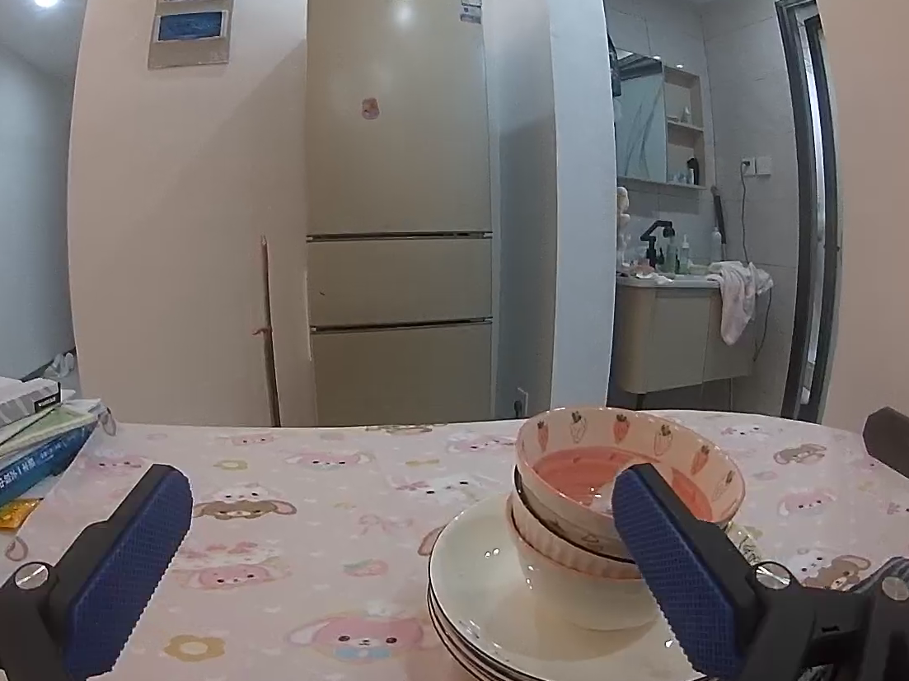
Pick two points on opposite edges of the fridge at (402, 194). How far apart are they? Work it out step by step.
Actual size ≈ 51.4 cm
Edges: (308, 196), (490, 193)
Apparent size = √((490 − 308)² + (196 − 193)²) = 182 px
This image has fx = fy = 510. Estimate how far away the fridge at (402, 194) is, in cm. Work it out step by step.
Depth = focal length × actual size / apparent size = 510 × 51.4 / 182 = 144.0 cm
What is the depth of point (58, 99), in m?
3.07
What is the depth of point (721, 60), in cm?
197.9
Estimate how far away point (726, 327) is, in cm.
171.2
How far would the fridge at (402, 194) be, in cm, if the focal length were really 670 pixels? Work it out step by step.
Depth = focal length × actual size / apparent size = 670 × 51.4 / 182 = 189.2 cm
